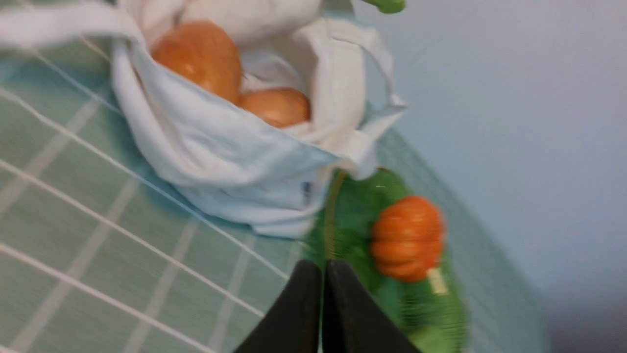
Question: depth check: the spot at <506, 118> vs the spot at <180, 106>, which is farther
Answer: the spot at <506, 118>

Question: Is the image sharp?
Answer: No, it's rather blurry

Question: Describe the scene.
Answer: An open white bag holding rounded orange-brown items rests on a tiled surface. Near it is something green with a rounded orange-red object on it. The dark tip of a gripper shows at the bottom edge.

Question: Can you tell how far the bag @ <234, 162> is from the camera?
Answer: 10 inches

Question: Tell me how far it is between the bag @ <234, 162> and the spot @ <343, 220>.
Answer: 8 inches

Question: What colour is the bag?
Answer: White

